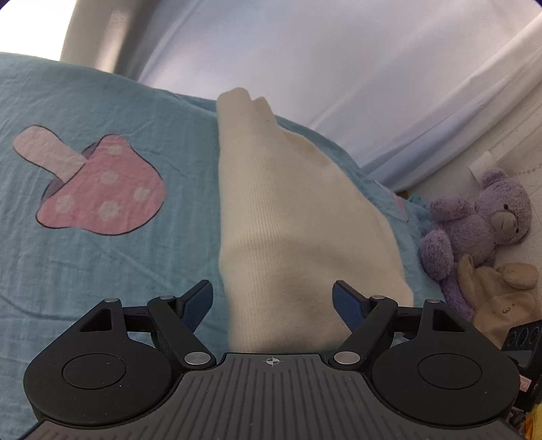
### farther from camera: the spot at pixel (408,146) or the spot at pixel (89,320)?
Probably the spot at pixel (408,146).

### Would you say the spot at pixel (371,62) lies more than 81 centimetres from where the camera is? Answer yes or no.
No

### the spot at pixel (78,150) or the spot at pixel (422,38) nearer to camera
The spot at pixel (78,150) is closest.

### Pick the farther one: the spot at pixel (317,146) or the spot at pixel (408,326).
That's the spot at pixel (317,146).

